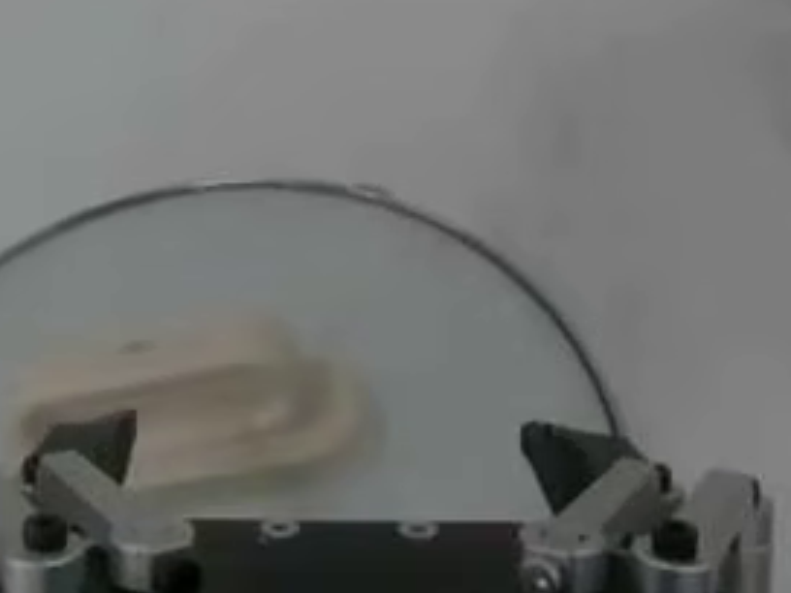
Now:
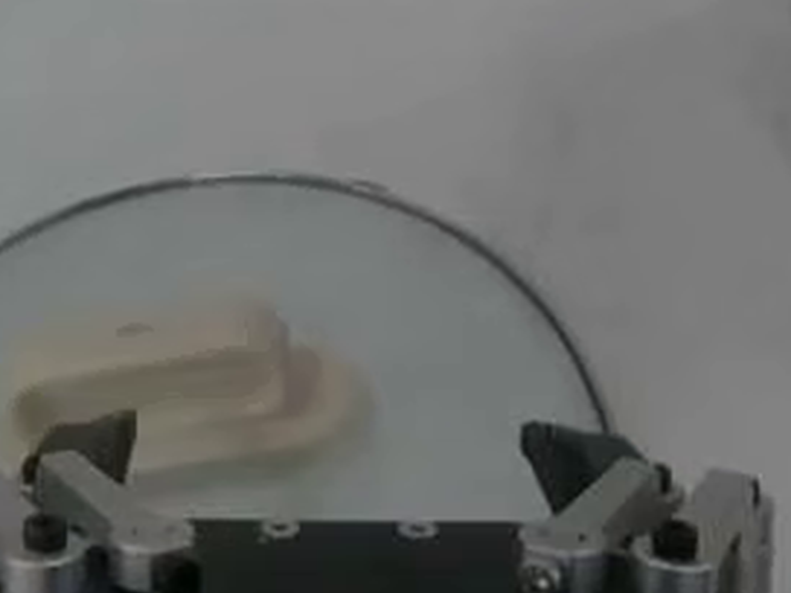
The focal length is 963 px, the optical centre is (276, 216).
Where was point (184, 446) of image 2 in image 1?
[193, 459]
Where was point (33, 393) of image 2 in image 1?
[40, 410]
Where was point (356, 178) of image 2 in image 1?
[361, 184]
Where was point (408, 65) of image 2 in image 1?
[412, 68]
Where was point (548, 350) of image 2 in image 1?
[557, 356]
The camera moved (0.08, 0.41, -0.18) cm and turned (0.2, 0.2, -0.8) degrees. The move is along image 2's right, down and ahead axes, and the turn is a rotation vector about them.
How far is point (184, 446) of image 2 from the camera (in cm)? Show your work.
In image 1: (193, 459)
Lens distortion: small
Corrected for the turn = (193, 459) rotated by (-0.2, -0.2, 0.8) degrees = (186, 461)
Shift in y = 461 − 446 = 15 px
Pixels from centre = 461 − 216 = 245 px
Depth = (focal length × move down − pixels from centre × move ahead) / shift = (963 × 0.41 − 245 × (-0.18)) / 15 = (394.83 − (-44.1)) / 15 = 438.93 / 15 = 29.3 cm
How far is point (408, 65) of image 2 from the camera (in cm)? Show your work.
In image 1: (412, 68)
Lens distortion: small
Corrected for the turn = (412, 68) rotated by (-0.2, -0.2, 0.8) degrees = (411, 73)
Shift in y = 73 − 65 = 8 px, too small to triangulate
Depth ≈ 46.2 cm
